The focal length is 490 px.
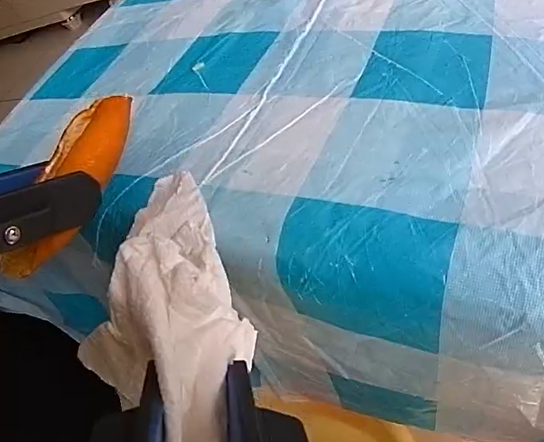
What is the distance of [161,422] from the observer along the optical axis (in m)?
0.091

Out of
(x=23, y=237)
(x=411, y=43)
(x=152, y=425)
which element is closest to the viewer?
(x=152, y=425)

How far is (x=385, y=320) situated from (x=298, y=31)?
0.159 m

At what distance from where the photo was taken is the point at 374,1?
240 mm

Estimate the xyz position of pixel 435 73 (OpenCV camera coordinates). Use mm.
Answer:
(68, -61, 187)

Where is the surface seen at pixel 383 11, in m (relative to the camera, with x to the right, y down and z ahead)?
(0.060, -0.107, 0.231)

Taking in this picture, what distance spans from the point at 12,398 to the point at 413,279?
1.101ft

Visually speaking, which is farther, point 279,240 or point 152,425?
point 279,240

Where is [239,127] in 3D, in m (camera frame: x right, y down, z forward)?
(-0.013, -0.039, 0.200)

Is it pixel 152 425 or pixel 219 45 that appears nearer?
pixel 152 425

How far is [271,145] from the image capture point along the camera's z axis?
0.610 feet

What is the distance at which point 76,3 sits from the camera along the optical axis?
1476mm

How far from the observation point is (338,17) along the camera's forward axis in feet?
0.784

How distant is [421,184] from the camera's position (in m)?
0.152

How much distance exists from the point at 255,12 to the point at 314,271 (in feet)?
0.591

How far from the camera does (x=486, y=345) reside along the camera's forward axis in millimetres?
134

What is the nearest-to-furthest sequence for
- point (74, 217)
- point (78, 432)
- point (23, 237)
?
point (23, 237) < point (74, 217) < point (78, 432)

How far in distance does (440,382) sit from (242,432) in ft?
0.363

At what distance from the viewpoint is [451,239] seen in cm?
13.6

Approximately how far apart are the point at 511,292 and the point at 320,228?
62 mm

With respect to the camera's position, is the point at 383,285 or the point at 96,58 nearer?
the point at 383,285

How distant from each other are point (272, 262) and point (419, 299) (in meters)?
0.050

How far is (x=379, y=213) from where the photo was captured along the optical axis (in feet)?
0.490
